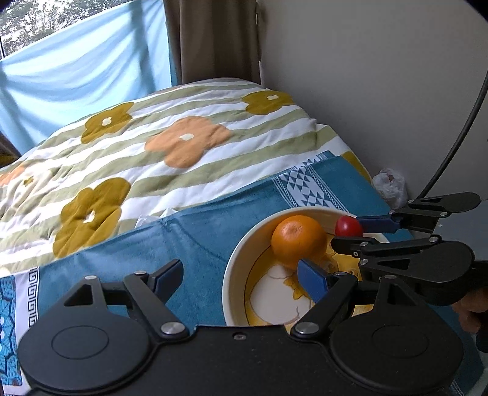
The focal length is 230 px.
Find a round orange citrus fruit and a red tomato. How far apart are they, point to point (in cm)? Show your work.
Round orange citrus fruit: at (299, 237), depth ~ 22.0 cm
Red tomato: at (348, 226), depth ~ 21.1 cm
Offset across the image ~ 5.1 cm
Depth offset = 22.0 - 21.1 = 0.9 cm
Distance = sqrt(offset across the image**2 + depth offset**2) = sqrt(5.1**2 + 0.9**2) = 5.2 cm
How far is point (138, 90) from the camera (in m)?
1.191
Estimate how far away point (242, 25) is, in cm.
99.4
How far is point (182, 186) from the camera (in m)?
0.619
